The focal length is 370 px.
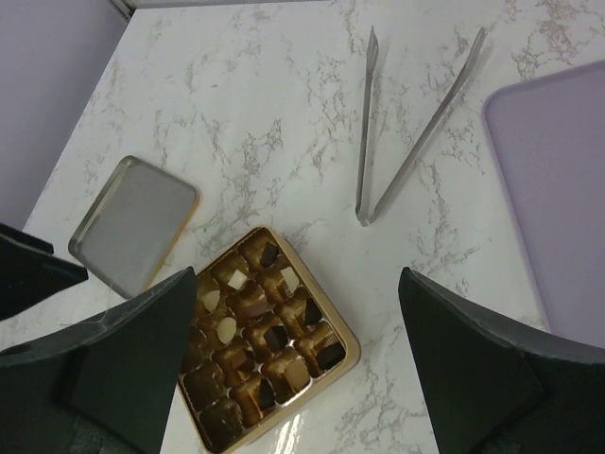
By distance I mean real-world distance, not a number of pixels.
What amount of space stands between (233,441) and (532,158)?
0.43m

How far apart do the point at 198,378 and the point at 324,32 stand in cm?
51.0

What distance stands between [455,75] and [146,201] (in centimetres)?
47.4

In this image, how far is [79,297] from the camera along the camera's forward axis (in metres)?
0.56

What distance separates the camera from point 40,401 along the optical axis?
6.1 centimetres

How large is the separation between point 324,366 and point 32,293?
0.27 meters

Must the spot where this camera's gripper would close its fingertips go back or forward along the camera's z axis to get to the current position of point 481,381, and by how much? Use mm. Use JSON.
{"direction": "back", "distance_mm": 66}

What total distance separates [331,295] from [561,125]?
1.024 feet

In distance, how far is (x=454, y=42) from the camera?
476 millimetres

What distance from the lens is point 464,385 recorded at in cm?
9.2

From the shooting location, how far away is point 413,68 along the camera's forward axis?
0.48 meters

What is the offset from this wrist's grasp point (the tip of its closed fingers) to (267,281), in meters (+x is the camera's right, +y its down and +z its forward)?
(-0.036, 0.040, 0.272)

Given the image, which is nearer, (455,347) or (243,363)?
(455,347)

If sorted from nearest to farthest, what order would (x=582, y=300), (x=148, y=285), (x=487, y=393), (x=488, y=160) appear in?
(x=487, y=393) < (x=582, y=300) < (x=488, y=160) < (x=148, y=285)

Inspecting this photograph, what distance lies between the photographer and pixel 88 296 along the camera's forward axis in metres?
0.55

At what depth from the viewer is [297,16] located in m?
0.59

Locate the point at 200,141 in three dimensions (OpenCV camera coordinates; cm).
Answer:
(-15.5, -13.4, 57.4)

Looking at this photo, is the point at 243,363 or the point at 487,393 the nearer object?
the point at 487,393

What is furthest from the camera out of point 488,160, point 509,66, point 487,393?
point 509,66

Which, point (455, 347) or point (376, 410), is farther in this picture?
point (376, 410)

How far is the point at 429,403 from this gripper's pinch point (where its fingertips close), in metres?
0.06

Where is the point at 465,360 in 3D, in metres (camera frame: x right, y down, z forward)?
(0.041, 0.033, 0.091)

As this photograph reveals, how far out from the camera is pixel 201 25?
66.7 cm

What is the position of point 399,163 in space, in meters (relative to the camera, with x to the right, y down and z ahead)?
(0.120, -0.078, 0.448)

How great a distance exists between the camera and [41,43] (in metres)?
0.68

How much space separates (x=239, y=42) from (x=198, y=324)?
467mm

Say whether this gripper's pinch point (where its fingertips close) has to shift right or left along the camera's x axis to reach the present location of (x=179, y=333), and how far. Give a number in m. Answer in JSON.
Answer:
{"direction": "left", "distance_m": 0.041}
